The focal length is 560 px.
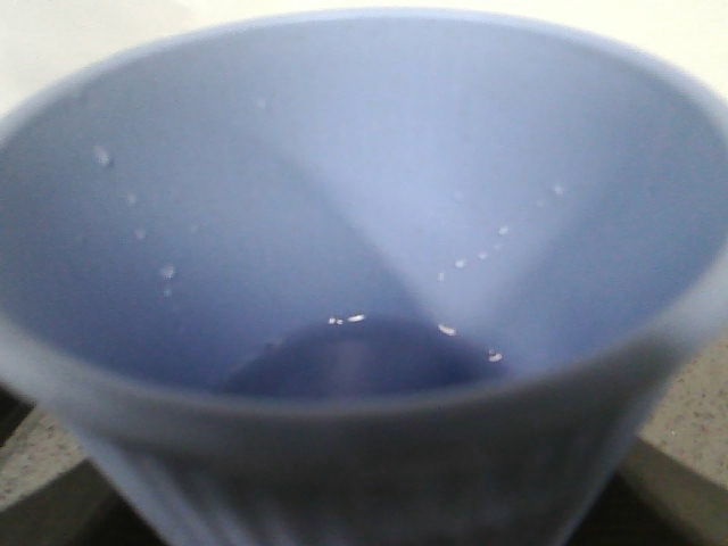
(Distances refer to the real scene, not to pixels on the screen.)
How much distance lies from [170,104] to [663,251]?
0.086 m

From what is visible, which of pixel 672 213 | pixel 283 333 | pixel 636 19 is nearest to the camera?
pixel 672 213

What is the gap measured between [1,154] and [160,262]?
3.3 cm

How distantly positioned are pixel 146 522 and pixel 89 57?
1.394 ft

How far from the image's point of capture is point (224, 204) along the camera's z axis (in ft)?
0.366

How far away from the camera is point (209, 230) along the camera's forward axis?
0.111m

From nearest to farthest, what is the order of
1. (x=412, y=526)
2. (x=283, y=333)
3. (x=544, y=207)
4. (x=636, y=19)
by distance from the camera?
1. (x=412, y=526)
2. (x=544, y=207)
3. (x=283, y=333)
4. (x=636, y=19)

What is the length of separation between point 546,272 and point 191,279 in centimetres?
7.0

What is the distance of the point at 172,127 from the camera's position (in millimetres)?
101

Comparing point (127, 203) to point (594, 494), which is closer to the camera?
point (594, 494)

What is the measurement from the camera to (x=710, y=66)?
33.8cm

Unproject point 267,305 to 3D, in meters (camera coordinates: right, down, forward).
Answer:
(-0.023, 0.010, 0.125)

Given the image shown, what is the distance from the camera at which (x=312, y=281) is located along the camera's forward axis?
0.420 feet

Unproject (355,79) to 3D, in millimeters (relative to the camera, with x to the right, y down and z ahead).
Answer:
(-3, -36, 111)

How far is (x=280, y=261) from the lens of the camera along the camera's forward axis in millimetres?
123

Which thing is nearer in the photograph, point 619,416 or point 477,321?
point 619,416

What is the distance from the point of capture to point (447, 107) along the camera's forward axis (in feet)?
0.366

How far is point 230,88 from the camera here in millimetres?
105

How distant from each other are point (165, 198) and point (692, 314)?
0.284ft

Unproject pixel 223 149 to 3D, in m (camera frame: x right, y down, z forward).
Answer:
(-0.028, -0.022, 0.108)

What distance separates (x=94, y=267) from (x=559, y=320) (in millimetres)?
85

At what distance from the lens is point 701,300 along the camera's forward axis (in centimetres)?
7.0
